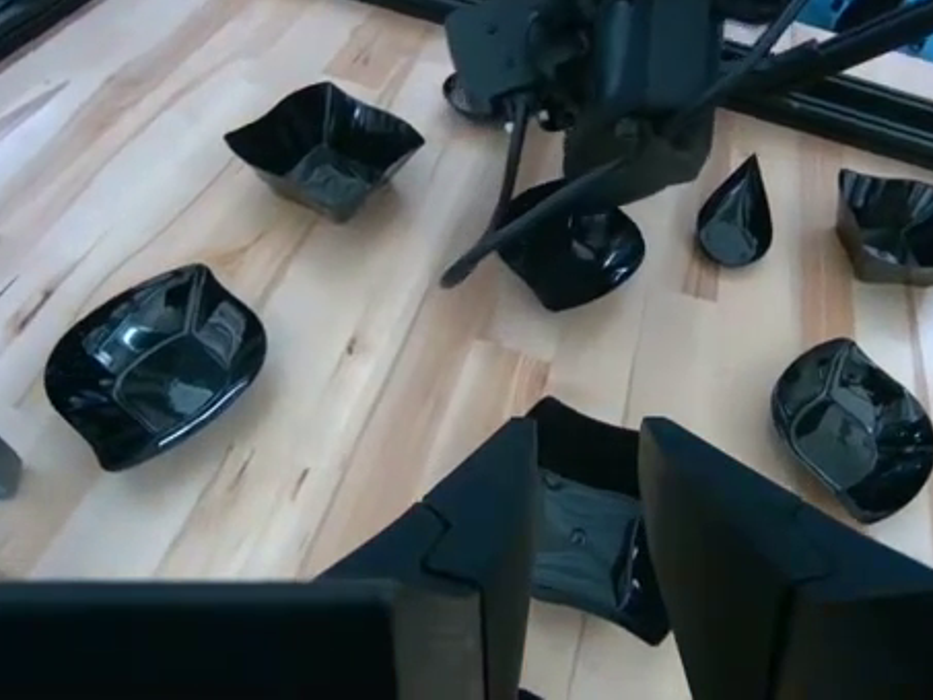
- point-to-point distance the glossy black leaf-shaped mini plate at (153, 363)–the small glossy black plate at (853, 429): 0.339 metres
